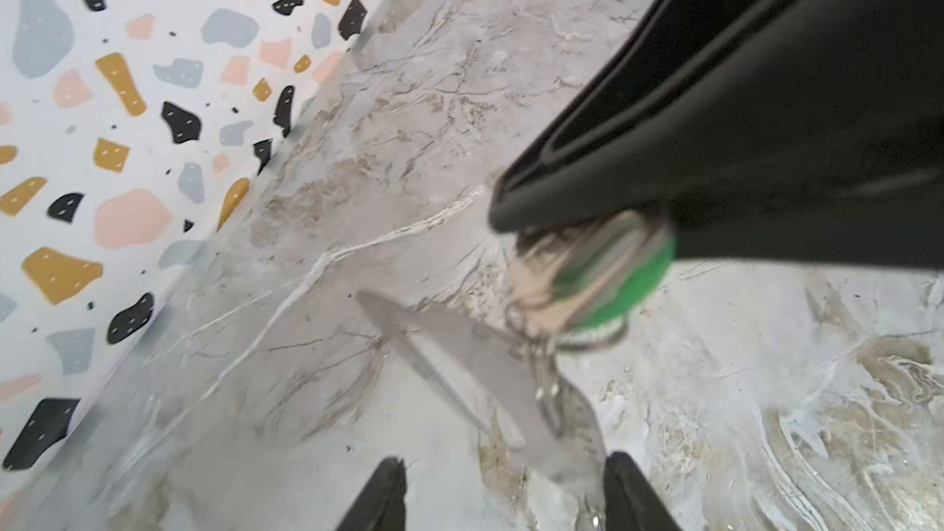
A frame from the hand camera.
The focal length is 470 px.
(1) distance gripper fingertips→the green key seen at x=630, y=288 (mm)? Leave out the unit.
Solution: 58
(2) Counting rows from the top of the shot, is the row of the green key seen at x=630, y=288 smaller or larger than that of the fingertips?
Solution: smaller
